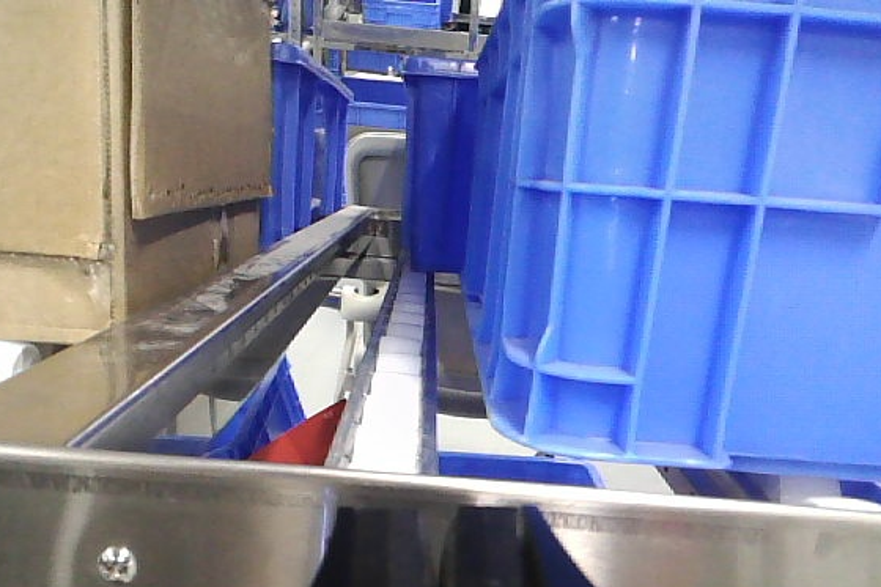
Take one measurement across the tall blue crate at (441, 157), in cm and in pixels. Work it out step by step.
True size ≈ 17.2 cm
Edges: (441, 60), (441, 271)
Apparent size = 271 − 60 = 211 px
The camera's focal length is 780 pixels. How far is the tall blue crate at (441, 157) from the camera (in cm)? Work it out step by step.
Distance from the camera = focal length × true size / apparent size = 780 × 17.2 / 211 = 63.6 cm
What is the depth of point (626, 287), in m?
0.238
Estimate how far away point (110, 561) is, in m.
0.181
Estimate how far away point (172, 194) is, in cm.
37.2
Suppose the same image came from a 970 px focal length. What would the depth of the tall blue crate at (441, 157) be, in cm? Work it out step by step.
Distance from the camera = focal length × true size / apparent size = 970 × 17.2 / 211 = 79.1 cm
